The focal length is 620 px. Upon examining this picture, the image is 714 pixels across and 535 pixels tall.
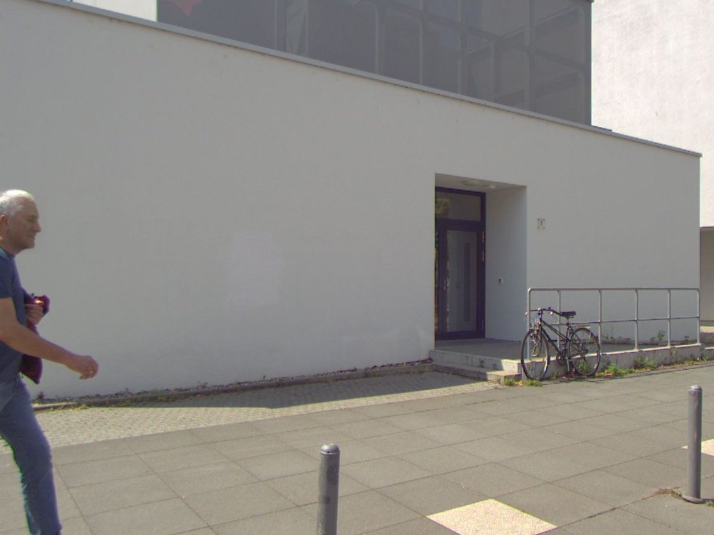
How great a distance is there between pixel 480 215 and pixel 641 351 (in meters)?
3.90

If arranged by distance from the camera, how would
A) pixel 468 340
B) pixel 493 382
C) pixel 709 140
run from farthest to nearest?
1. pixel 709 140
2. pixel 468 340
3. pixel 493 382

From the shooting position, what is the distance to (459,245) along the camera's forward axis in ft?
43.1

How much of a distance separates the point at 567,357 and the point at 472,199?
14.8 feet

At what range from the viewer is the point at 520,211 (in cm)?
1160

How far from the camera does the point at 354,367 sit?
890 cm

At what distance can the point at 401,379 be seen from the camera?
8.13m

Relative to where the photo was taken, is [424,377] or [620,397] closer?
[620,397]

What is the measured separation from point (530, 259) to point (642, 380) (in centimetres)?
379

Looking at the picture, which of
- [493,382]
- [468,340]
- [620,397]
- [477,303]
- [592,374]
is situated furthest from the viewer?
[477,303]

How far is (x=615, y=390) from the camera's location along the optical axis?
7.58m

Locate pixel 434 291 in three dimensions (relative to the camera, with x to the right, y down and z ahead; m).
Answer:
(1.48, 0.44, 11.75)

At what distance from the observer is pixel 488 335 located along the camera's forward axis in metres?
11.6

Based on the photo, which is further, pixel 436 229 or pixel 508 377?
pixel 436 229

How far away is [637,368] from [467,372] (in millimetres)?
2822

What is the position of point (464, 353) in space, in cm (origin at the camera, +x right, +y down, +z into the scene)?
(165, 126, 937)

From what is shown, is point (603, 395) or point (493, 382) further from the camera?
point (493, 382)

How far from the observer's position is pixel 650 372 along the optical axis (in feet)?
29.9

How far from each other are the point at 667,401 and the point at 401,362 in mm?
3677

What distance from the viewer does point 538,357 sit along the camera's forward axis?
8.77 metres

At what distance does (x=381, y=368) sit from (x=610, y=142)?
7572mm

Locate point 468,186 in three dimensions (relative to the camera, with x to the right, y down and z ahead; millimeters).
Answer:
(2250, -1554, 12365)

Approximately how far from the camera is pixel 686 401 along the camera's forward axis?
22.9ft
